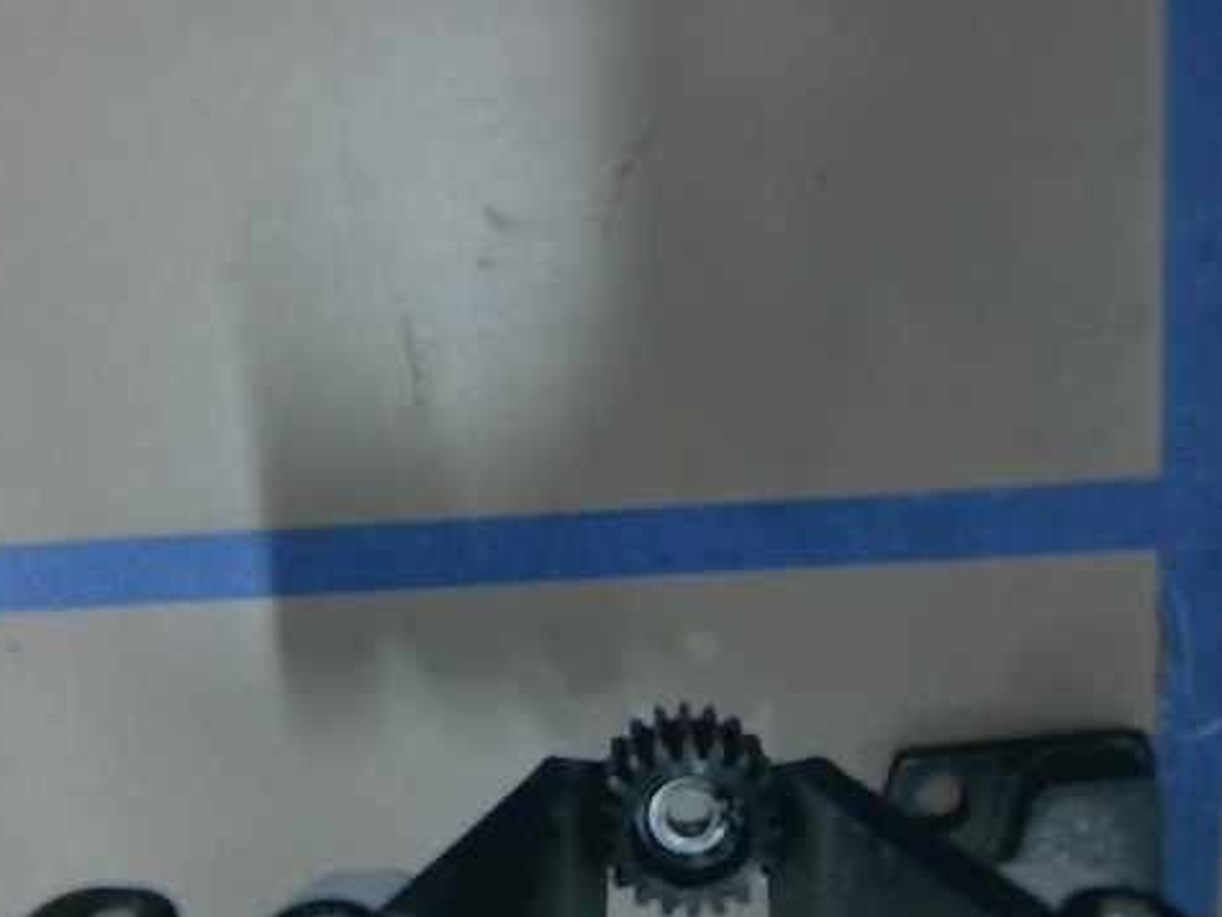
A gripper closing on the gear @ (691, 787) needs an opening of about 1.9cm.
The gear @ (691, 787) has a depth from the camera of 13.8cm.
